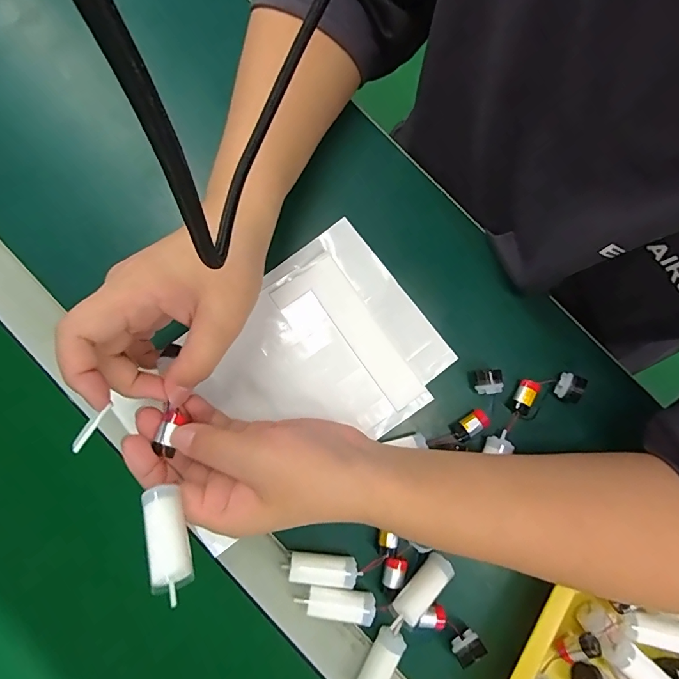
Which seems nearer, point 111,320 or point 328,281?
point 111,320

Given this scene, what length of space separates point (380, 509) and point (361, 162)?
28.2 cm

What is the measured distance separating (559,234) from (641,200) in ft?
0.187

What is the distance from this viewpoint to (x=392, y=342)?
360mm

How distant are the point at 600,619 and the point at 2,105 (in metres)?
0.625

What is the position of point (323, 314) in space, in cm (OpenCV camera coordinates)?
(-1.3, -2.1, 35.6)

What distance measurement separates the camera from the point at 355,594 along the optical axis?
316 mm

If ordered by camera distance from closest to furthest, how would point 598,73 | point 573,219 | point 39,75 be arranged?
point 598,73, point 573,219, point 39,75

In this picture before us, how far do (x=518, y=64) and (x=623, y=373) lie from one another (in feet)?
0.779

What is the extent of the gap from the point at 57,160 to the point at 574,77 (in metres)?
0.396

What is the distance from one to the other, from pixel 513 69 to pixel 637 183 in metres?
0.102

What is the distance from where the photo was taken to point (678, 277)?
25.0 centimetres

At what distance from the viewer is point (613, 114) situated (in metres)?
0.221

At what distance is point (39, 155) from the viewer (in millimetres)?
375

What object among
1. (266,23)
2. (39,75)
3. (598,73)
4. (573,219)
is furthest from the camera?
(39,75)

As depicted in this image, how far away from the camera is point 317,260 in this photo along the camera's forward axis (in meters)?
0.355

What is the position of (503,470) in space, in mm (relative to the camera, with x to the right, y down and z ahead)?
(104, 83, 275)

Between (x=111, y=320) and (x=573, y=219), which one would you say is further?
(x=573, y=219)

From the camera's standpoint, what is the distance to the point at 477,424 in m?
0.334

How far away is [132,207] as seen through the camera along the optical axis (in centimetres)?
38.1

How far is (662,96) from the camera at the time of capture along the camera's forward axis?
19.8 centimetres

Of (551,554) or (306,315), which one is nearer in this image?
(551,554)

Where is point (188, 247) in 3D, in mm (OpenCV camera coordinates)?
(-85, -52, 245)
